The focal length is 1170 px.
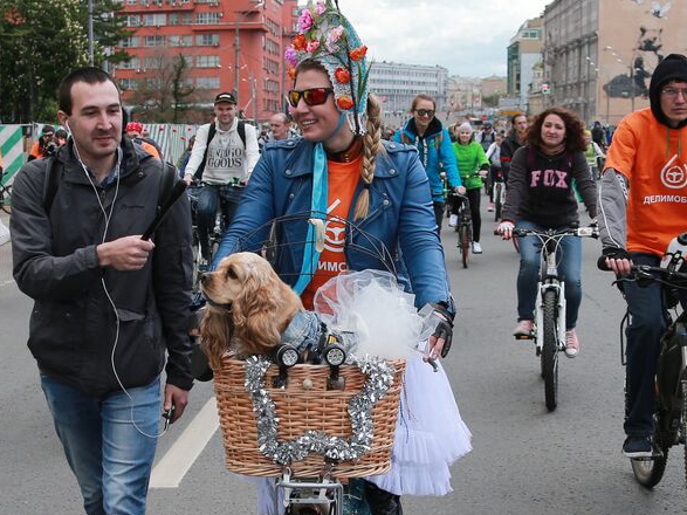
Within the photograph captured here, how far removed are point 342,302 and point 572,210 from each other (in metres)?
5.77

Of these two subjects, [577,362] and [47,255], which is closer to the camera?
[47,255]

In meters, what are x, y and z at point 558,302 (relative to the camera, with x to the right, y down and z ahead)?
(1.47, 0.31, 7.98)

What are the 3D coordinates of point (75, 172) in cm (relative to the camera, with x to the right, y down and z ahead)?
(-85, -27, 369)

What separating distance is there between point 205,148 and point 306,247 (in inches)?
385

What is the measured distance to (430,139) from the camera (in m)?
12.6

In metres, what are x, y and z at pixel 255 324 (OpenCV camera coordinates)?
(-0.22, 0.17, 2.99)

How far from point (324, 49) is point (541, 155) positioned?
5.23 meters

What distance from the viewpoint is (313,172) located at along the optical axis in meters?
3.80

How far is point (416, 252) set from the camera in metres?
3.79

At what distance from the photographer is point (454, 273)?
15470 mm

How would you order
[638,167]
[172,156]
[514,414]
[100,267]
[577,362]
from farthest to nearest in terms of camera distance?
1. [172,156]
2. [577,362]
3. [514,414]
4. [638,167]
5. [100,267]

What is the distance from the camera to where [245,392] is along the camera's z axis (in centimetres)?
307

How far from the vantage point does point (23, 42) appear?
50.8m

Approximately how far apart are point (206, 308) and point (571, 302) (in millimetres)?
5514

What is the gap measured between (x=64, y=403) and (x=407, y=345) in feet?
4.08

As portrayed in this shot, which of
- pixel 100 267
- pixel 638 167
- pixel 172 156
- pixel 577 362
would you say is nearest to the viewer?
pixel 100 267

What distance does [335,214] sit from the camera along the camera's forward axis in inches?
149

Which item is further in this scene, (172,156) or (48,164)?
(172,156)

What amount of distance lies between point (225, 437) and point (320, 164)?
1.02 metres

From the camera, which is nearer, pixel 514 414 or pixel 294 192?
pixel 294 192

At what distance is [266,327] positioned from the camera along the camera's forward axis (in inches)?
118

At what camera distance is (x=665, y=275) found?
5213 mm
